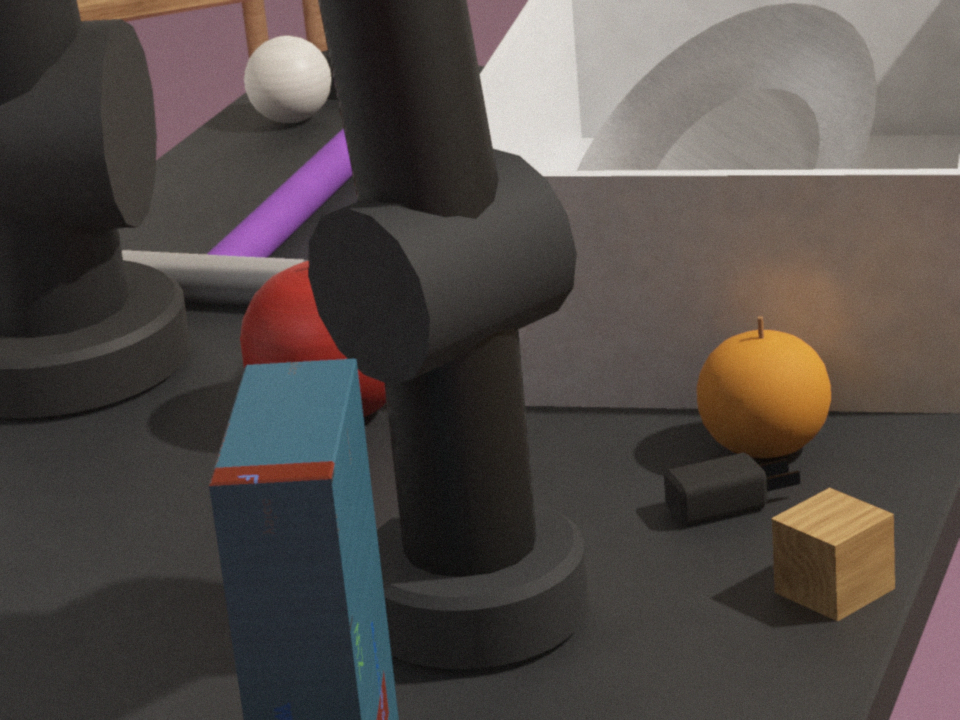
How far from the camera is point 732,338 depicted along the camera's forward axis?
112.4cm

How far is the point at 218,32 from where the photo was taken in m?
4.07

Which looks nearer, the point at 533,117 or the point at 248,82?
the point at 533,117

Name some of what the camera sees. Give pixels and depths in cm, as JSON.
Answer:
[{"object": "block", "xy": [833, 553], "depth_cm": 98.2}]

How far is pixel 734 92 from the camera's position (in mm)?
1316

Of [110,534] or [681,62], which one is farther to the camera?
[681,62]

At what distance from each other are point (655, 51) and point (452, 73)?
0.61 m

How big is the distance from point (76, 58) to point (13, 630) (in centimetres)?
29.9

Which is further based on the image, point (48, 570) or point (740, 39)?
point (740, 39)

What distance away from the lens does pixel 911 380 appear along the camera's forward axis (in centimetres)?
115.2

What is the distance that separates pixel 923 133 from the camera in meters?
1.49

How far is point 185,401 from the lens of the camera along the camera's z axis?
1240 millimetres

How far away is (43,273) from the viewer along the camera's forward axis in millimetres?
1228

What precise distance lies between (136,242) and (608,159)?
0.966 feet

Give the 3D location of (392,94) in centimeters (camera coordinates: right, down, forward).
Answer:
(-3.2, -9.8, 90.6)

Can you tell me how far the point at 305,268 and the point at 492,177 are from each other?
263 mm

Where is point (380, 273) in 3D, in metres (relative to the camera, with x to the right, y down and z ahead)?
(-0.037, -0.032, 0.921)

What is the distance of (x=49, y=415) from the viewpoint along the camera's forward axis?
122.8 cm
